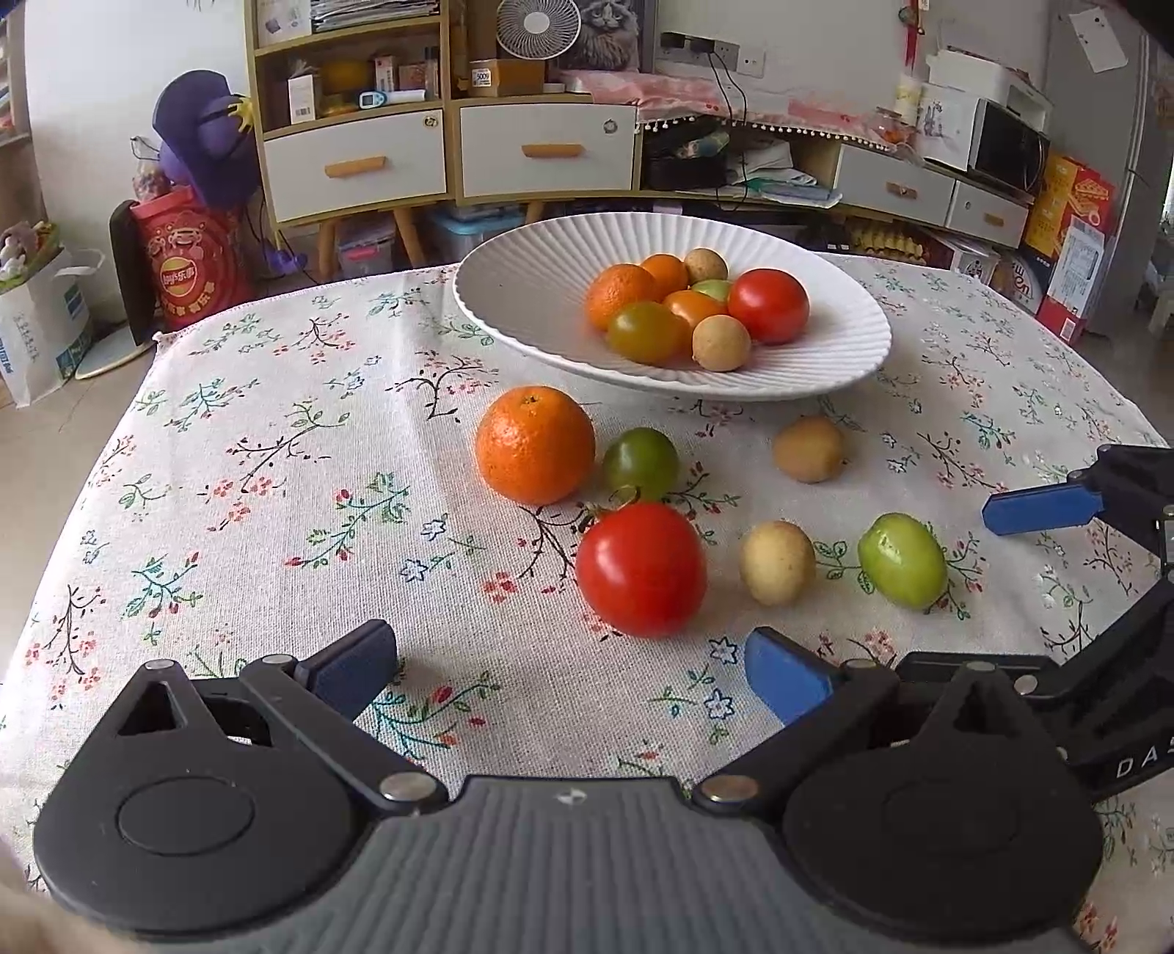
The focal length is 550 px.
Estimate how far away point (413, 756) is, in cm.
12.6
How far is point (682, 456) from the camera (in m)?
0.209
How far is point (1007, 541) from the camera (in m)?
0.180
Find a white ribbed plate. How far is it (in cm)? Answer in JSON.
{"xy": [529, 294], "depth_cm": 25.4}
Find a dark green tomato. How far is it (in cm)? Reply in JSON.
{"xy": [640, 463], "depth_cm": 17.8}
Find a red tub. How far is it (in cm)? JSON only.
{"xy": [195, 257], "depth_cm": 88.0}
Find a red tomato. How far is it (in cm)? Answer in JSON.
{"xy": [640, 569], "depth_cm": 13.9}
